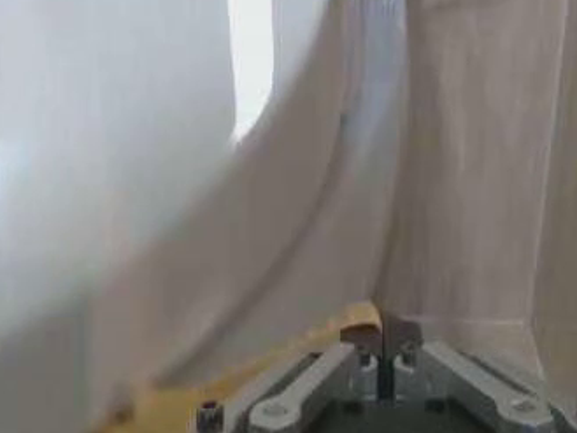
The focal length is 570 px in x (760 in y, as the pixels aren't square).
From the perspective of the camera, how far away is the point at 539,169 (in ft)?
2.501

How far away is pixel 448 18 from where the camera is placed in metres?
0.724

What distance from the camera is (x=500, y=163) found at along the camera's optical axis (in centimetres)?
77.0

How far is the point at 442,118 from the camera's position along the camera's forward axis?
0.763 meters

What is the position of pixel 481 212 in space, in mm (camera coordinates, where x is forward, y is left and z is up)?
(795, -280, 4)

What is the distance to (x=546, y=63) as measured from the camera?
71.6 cm

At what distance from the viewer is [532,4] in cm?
69.8

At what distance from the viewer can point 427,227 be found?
2.676ft

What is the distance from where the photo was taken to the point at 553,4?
692mm

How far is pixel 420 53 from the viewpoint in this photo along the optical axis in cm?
74.6

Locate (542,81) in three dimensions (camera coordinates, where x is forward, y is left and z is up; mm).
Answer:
(725, -345, 137)

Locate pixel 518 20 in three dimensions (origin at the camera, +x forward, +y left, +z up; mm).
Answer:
(707, -304, 195)
